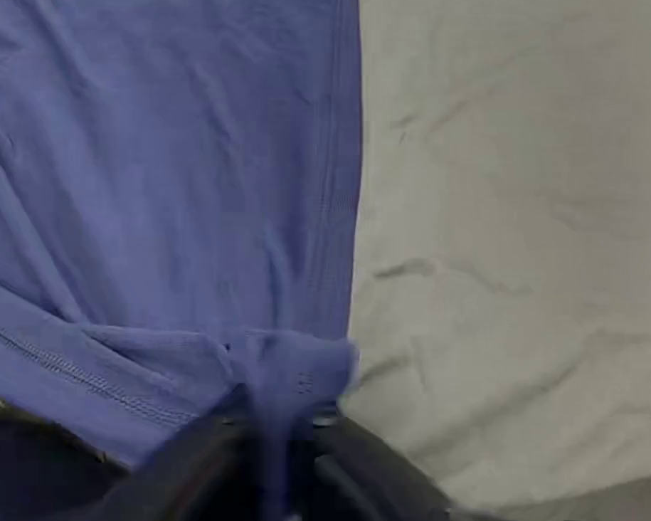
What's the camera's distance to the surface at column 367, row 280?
roughly 18.4 centimetres
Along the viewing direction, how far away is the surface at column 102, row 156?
roughly 18.3 centimetres
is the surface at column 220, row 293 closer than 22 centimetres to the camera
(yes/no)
yes
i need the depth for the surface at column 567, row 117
roughly 24.4 centimetres
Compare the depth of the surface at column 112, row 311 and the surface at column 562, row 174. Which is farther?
the surface at column 562, row 174
